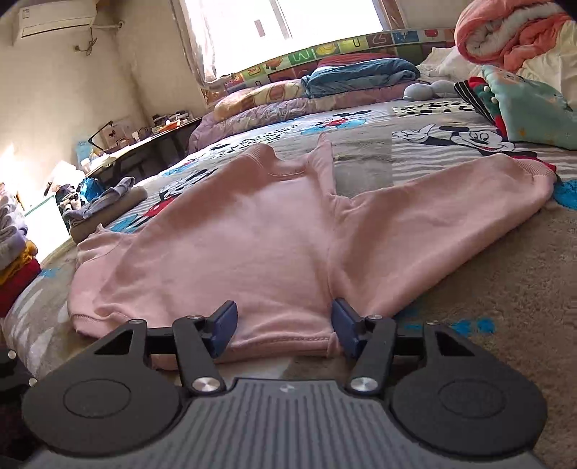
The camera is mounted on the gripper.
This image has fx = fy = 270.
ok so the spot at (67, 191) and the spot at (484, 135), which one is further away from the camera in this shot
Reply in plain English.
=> Between the spot at (67, 191) and the spot at (484, 135), the object deeper in the scene is the spot at (67, 191).
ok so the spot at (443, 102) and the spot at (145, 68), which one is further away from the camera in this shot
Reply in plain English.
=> Between the spot at (443, 102) and the spot at (145, 68), the object deeper in the scene is the spot at (145, 68).
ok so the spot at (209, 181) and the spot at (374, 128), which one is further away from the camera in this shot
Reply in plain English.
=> Between the spot at (209, 181) and the spot at (374, 128), the object deeper in the scene is the spot at (374, 128).
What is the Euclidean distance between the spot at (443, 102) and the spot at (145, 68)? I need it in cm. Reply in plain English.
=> Measured point to point, the spot at (443, 102) and the spot at (145, 68) are 235.2cm apart.
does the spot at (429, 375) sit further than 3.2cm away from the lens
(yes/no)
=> Yes
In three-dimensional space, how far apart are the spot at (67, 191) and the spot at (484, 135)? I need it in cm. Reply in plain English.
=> The Euclidean distance from the spot at (67, 191) to the spot at (484, 135) measures 179.4cm.
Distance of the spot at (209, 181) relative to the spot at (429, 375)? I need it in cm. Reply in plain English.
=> The distance of the spot at (429, 375) from the spot at (209, 181) is about 32.3cm.
